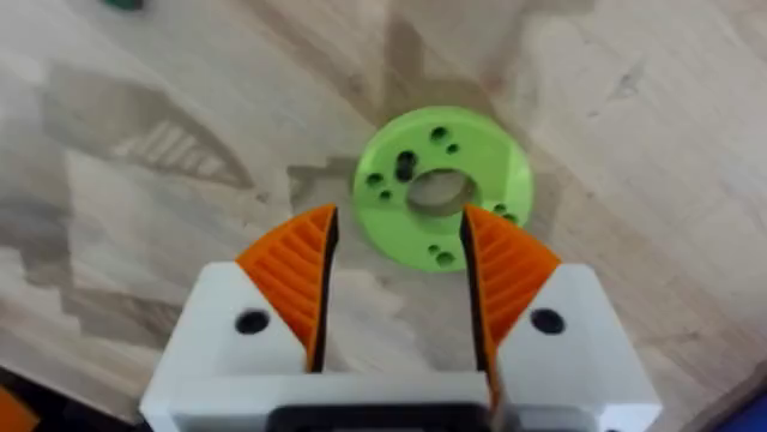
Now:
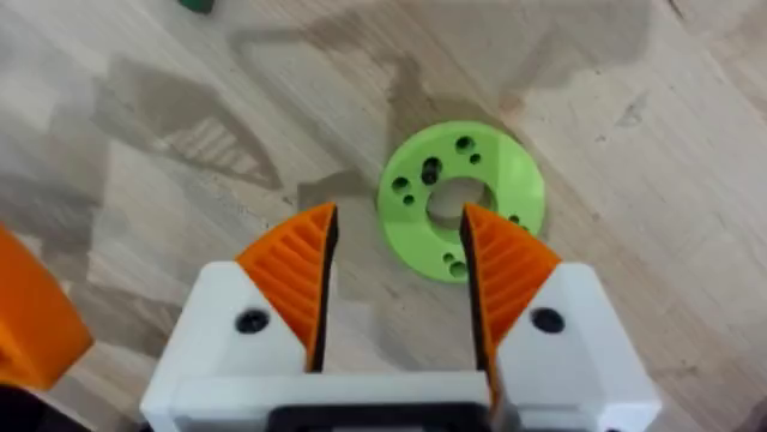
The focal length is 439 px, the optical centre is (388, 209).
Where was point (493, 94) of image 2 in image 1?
[470, 73]
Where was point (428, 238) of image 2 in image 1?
[411, 231]
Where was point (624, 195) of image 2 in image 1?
[620, 171]
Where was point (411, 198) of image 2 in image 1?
[388, 193]
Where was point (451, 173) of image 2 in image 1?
[428, 166]
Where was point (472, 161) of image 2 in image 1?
[450, 151]
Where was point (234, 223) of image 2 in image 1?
[209, 225]
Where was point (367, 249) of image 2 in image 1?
[349, 241]
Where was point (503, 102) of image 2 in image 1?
[484, 83]
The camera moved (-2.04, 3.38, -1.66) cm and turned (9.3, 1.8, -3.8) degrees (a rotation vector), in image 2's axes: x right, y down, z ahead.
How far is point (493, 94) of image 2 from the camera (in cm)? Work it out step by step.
In image 1: (470, 73)
Lens distortion: small
Without the rotation = (470, 73) rotated by (-9.3, -1.8, 3.8) degrees = (459, 153)
Shift in y = 153 - 94 = 59 px
Pixels from centre = 153 - 209 = -56 px
Depth = (focal length * move down - pixels from centre * move ahead) / shift = (439 * 3.38 - (-56) * (-1.66)) / 59 = (1483.82 - 92.96) / 59 = 1390.86 / 59 = 23.6 cm
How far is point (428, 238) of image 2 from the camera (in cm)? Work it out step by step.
In image 1: (411, 231)
Lens distortion: small
Without the rotation = (411, 231) rotated by (-9.3, -1.8, 3.8) degrees = (394, 305)
Shift in y = 305 - 238 = 67 px
Pixels from centre = 305 - 209 = 96 px
Depth = (focal length * move down - pixels from centre * move ahead) / shift = (439 * 3.38 - 96 * (-1.66)) / 67 = (1483.82 - (-159.36)) / 67 = 1643.18 / 67 = 24.5 cm
